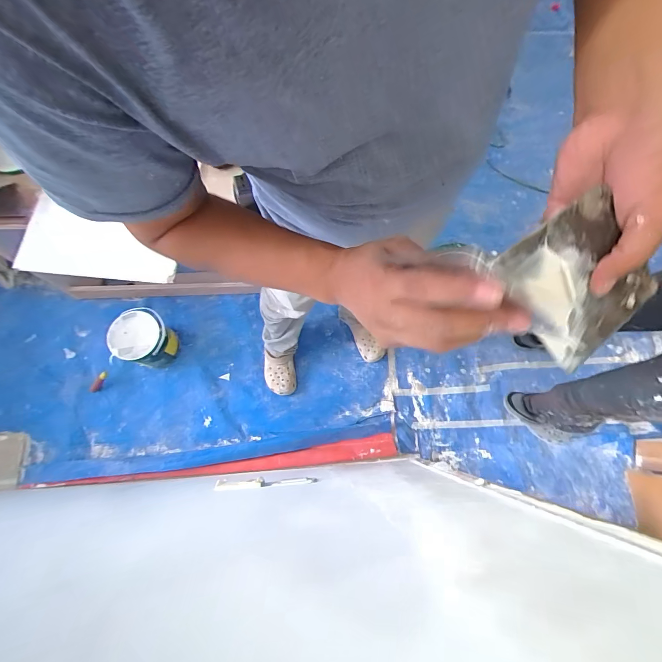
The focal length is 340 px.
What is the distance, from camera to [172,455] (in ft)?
4.010

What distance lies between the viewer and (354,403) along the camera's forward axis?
131.8cm

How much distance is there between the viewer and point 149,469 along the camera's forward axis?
1150mm

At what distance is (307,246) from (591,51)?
264 mm

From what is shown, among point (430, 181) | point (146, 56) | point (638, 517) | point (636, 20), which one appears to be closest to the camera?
point (146, 56)

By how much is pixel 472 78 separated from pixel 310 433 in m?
1.172

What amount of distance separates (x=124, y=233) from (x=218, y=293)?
1.514 feet

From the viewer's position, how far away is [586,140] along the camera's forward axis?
249mm

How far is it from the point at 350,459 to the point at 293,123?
115.7cm

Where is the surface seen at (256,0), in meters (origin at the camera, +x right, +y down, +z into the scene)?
(-0.040, -0.178, 0.186)

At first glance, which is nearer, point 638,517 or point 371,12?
point 371,12

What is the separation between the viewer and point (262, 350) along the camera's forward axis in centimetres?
139.4

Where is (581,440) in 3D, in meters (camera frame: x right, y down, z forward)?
(0.949, 0.413, 1.306)

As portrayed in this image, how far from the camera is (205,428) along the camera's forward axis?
1281mm

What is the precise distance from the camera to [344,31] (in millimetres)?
212

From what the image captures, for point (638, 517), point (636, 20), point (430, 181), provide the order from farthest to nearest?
point (638, 517)
point (430, 181)
point (636, 20)

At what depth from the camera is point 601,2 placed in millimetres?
249

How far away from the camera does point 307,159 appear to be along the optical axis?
0.993 ft

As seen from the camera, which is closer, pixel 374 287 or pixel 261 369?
pixel 374 287

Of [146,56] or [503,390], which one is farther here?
[503,390]

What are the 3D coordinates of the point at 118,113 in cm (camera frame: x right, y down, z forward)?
(-13.5, -13.8, 21.8)

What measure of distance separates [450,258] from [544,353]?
4.619ft

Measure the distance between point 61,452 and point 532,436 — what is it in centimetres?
169.4
